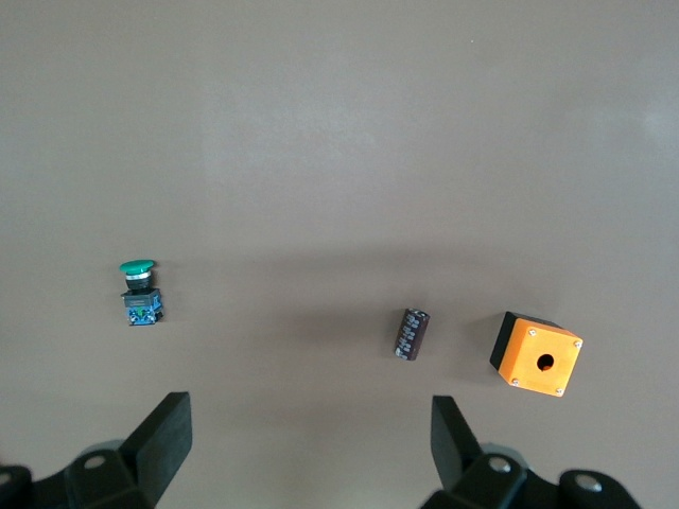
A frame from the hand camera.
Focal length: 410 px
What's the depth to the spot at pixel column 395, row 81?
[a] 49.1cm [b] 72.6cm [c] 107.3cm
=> a
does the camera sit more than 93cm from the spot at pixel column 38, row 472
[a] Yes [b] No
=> b
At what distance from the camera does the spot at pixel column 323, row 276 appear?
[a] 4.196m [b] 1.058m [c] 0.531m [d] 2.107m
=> c
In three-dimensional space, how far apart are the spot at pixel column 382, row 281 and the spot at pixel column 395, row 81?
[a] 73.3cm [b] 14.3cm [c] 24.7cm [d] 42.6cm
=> c
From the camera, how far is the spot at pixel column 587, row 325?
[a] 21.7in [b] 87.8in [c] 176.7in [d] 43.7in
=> a
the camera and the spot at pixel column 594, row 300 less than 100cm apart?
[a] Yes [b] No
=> a
